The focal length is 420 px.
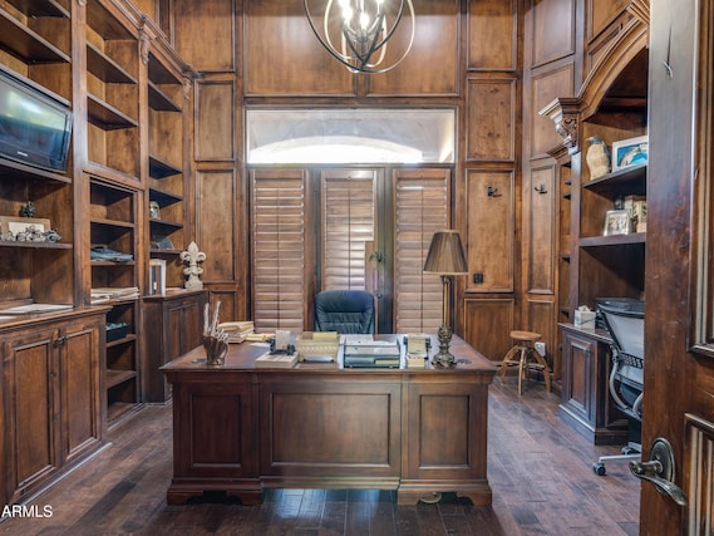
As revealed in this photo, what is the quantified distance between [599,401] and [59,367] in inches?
146

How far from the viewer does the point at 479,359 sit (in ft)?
7.97

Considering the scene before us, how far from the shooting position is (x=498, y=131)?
191 inches

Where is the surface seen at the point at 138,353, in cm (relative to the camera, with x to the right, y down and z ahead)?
(-198, 77, 382)

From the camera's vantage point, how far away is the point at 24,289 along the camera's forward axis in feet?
9.43

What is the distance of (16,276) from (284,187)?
2714 millimetres

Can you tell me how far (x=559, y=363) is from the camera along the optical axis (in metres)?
4.36

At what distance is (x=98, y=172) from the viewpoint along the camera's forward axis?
314 cm

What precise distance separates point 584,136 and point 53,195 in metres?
3.99

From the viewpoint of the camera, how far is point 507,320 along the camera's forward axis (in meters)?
4.91

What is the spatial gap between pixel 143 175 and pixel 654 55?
3992mm

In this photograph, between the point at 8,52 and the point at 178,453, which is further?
the point at 8,52

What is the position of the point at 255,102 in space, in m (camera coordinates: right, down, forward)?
(-1.19, -1.94, 4.92)

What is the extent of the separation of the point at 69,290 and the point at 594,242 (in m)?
3.86

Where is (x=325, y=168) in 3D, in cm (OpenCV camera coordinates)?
(-36, -116, 488)

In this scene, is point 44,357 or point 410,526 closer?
point 410,526

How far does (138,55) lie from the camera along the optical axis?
3786mm

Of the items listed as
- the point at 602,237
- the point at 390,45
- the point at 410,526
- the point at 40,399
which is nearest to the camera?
the point at 410,526

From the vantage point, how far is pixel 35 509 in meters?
2.30

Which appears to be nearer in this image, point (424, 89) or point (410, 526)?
point (410, 526)

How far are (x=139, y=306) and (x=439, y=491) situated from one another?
2.98m

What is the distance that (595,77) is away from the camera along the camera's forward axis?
3.10 meters

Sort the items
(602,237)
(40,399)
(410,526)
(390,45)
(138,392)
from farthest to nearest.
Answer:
(390,45), (138,392), (602,237), (40,399), (410,526)
